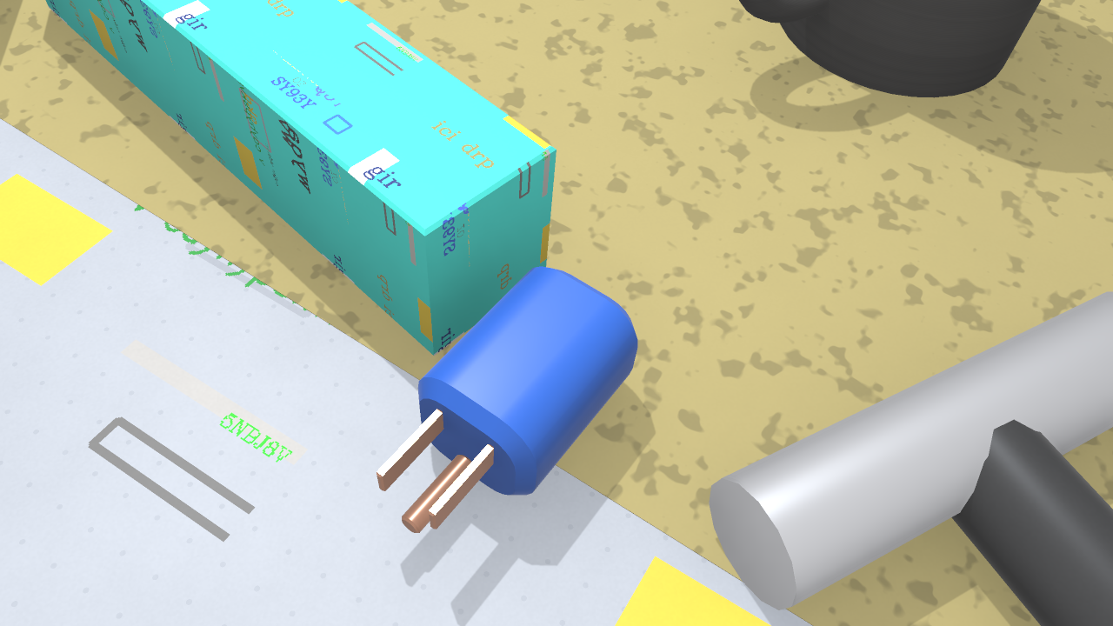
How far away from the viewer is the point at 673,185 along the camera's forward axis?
0.248 m

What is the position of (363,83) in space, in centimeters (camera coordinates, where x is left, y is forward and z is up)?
(4.3, 20.0, 5.2)

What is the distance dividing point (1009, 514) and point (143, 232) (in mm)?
208

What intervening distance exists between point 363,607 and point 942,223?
182mm

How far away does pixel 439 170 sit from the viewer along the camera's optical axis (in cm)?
18.5

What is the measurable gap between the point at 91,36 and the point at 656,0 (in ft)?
0.581

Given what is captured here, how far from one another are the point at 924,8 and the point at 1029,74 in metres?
0.061

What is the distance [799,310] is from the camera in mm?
224

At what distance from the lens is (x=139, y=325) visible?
208 mm

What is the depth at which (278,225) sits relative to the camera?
230 millimetres

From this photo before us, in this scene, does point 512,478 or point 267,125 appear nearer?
point 512,478

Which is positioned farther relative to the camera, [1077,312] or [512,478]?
[1077,312]

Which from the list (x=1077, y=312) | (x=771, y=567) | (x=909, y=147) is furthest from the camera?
(x=909, y=147)

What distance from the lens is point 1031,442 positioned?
175 millimetres

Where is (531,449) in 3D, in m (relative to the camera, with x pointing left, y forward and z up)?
(0.005, 0.169, -0.026)

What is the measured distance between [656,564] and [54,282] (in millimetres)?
157

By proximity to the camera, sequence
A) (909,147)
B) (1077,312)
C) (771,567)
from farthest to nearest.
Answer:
(909,147)
(1077,312)
(771,567)

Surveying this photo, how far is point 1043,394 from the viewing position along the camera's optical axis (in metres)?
0.181

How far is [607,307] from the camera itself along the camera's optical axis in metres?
0.186

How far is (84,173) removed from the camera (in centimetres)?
23.6

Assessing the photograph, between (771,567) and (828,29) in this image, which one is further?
(828,29)

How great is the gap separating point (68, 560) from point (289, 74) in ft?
0.364

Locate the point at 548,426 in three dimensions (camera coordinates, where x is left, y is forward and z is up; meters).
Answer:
(0.002, 0.172, -0.022)
